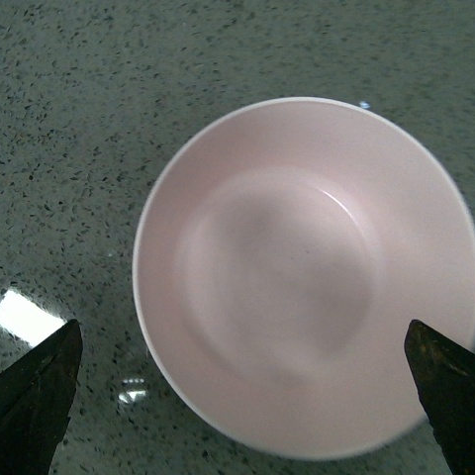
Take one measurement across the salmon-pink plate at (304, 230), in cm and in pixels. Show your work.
Real span ≈ 11.6 cm
Opposite edges: (205, 420), (405, 132)
Apparent span = √((405 - 205)² + (420 - 132)²) = 351 px
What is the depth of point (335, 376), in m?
0.16
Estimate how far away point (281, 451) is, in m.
0.12
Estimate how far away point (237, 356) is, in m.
0.16
